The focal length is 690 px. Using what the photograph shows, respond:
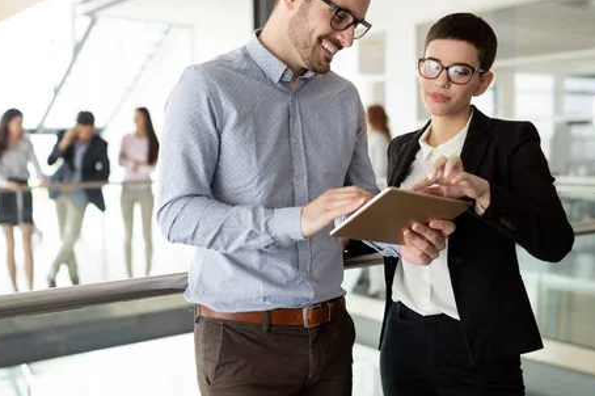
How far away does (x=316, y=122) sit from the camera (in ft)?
4.91

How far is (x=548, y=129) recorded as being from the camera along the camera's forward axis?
7087 mm

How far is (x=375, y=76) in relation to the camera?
8749 millimetres

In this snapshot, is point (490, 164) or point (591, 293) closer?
point (490, 164)

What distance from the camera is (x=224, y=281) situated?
4.53 ft

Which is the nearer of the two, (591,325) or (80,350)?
(80,350)

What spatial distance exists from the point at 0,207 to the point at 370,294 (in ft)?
17.5

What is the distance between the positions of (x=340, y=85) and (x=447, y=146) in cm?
29

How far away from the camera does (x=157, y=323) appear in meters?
1.68

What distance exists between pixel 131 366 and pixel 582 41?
614 centimetres

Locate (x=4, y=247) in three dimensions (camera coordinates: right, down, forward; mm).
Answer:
(-2921, 490, 6806)

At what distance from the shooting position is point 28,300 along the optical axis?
4.55 ft

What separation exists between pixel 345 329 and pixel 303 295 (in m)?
0.17

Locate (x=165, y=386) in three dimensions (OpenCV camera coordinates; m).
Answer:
(-0.32, 0.46, 1.69)

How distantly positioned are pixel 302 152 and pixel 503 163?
1.44 feet

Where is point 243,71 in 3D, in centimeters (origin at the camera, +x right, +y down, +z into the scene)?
(-11, -26, 141)

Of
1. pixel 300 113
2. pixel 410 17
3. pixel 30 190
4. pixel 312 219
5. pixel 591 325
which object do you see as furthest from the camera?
pixel 410 17

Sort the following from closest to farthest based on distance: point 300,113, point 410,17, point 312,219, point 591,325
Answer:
point 312,219, point 300,113, point 591,325, point 410,17

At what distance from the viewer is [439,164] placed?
51.6 inches

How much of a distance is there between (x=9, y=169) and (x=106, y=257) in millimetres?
1303

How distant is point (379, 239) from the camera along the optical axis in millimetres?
1375

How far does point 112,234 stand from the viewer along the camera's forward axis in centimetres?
710
